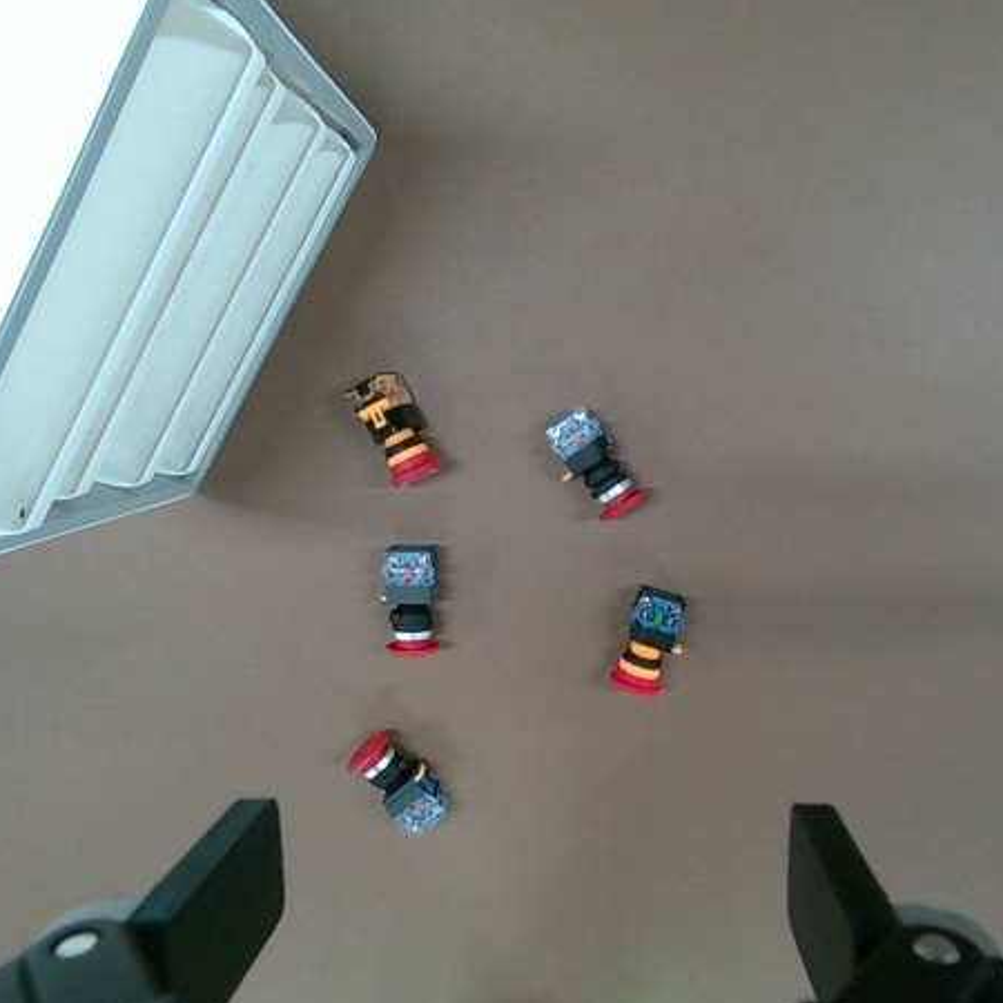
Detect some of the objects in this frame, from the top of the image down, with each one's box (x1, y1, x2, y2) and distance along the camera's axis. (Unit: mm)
- small toy figure: [345, 372, 444, 488]; 586 mm
- small toy figure: [546, 408, 649, 522]; 599 mm
- small toy figure: [381, 544, 441, 658]; 617 mm
- small toy figure: [611, 584, 686, 698]; 621 mm
- small toy figure: [348, 731, 448, 836]; 648 mm

